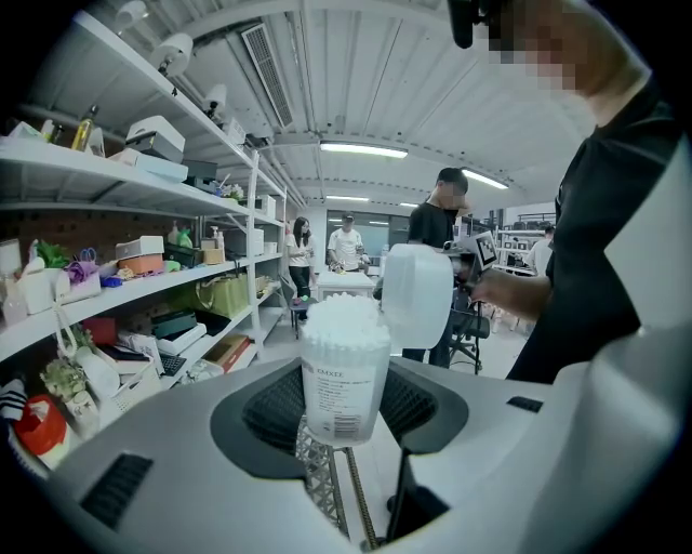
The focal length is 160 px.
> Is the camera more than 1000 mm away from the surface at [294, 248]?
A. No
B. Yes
B
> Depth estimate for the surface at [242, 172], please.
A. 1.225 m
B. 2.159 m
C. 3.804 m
A
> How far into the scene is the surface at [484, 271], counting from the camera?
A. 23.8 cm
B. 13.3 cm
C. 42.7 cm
A
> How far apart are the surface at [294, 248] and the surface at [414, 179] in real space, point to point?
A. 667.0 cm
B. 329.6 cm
B
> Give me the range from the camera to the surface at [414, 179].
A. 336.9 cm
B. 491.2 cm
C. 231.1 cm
A
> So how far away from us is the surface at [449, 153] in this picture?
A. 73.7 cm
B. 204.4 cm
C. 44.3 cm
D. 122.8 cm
B
